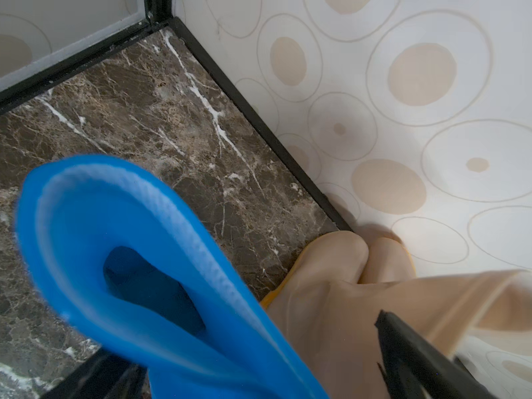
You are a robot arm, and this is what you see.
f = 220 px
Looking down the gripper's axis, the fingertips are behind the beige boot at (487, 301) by 2.1 cm.
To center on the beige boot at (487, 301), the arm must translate right.
